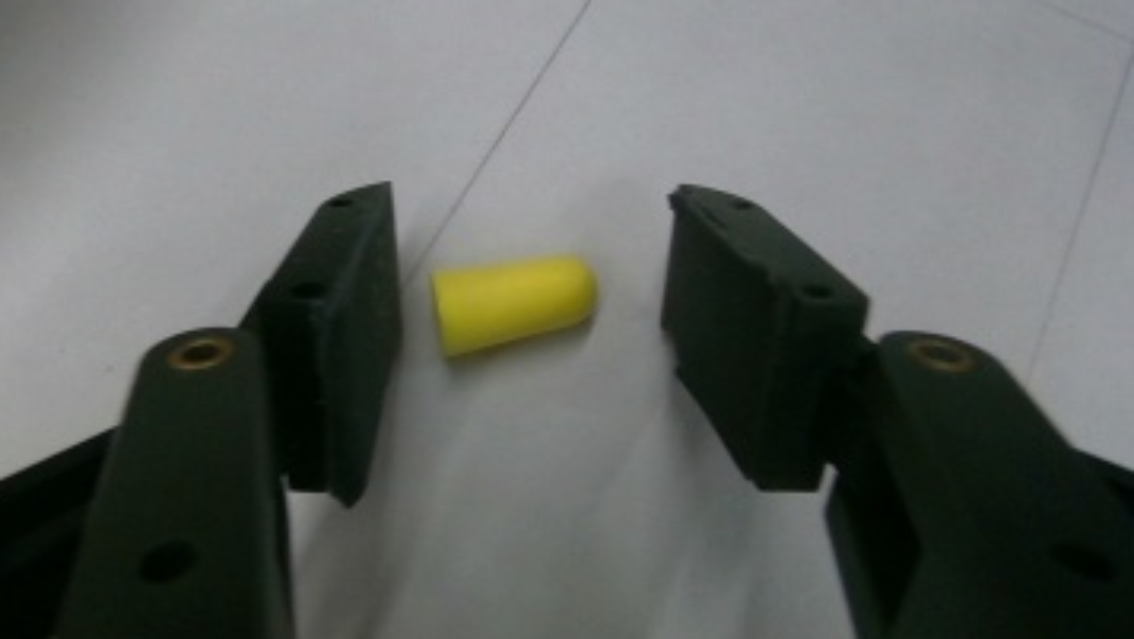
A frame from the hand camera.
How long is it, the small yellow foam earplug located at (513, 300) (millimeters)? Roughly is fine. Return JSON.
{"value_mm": 23}

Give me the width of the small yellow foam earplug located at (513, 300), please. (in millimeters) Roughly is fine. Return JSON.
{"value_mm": 11}

